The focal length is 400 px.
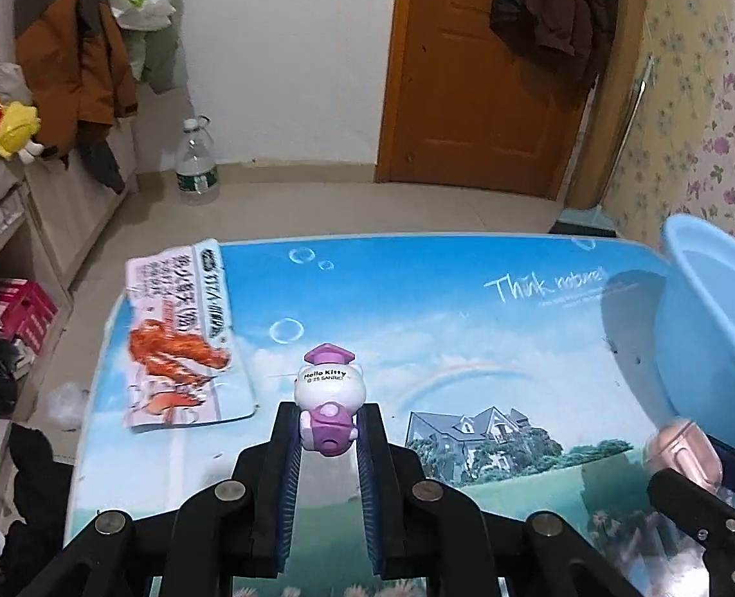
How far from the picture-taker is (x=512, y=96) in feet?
4.525

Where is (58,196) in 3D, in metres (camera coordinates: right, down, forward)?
(-0.809, -0.285, 0.784)

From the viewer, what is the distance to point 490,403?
0.218 meters

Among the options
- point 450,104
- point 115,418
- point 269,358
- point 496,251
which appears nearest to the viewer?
point 115,418

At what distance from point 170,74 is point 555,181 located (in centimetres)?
167.1

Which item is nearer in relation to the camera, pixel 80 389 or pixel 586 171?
pixel 80 389

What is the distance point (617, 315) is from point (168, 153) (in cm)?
157.6

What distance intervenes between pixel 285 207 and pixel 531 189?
1136 mm

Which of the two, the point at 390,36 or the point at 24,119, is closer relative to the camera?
the point at 24,119

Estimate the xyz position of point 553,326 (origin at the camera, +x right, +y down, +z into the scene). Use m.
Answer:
(0.141, 0.020, 0.275)

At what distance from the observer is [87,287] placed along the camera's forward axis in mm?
987

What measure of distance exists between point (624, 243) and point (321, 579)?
46.4 cm

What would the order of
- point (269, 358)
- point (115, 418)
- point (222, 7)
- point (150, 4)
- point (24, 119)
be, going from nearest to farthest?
1. point (115, 418)
2. point (269, 358)
3. point (24, 119)
4. point (150, 4)
5. point (222, 7)

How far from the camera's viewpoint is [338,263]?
11.85 inches

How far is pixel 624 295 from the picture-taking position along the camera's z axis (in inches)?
12.66

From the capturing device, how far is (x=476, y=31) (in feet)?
3.889

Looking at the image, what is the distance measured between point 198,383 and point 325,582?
12.1 centimetres

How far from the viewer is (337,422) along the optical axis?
0.349 feet

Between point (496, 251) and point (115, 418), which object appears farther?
point (496, 251)

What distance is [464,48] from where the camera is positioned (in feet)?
4.046

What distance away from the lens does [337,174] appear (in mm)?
1545

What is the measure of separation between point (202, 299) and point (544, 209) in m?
1.751

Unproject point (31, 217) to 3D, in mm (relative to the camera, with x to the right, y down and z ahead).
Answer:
(-799, -209, 681)
